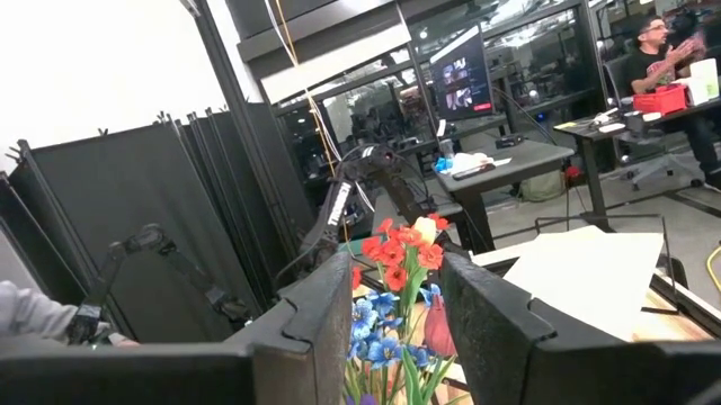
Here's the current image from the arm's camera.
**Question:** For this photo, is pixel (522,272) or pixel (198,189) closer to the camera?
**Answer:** pixel (522,272)

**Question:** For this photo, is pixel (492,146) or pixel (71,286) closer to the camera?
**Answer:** pixel (492,146)

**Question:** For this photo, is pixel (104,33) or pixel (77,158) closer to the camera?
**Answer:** pixel (77,158)

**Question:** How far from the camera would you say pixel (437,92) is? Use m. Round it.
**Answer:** 1.7

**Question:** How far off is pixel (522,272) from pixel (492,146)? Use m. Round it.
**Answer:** 1.2

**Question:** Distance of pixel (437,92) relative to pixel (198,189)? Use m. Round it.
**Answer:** 1.9

